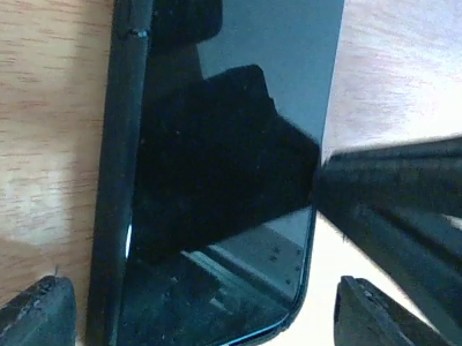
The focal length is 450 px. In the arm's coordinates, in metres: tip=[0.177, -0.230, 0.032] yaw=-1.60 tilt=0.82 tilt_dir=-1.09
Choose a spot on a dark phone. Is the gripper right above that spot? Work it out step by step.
Dark phone: at (229, 100)
Where the gripper would land: (156, 279)
Error right in the picture ≈ 0.021 m
Error up in the picture ≈ 0.043 m
Picture right, in the arm's axes = (cos(yaw), sin(yaw)) = (cos(-1.60), sin(-1.60)) = (-0.029, -1.000)
Picture up, in the arm's axes = (-sin(yaw), cos(yaw)) = (1.000, -0.029)
Move = error right × picture right + error up × picture up = 0.021 × (-0.029, -1.000) + 0.043 × (1.000, -0.029) = (0.042, -0.022) m
New position = tip + move = (0.177, -0.230) + (0.042, -0.022) = (0.219, -0.252) m
Length of the move = √(0.042² + (-0.022)²) = 0.047 m
Lined up (within 0.02 m)? 0.047 ≥ 0.02, so no
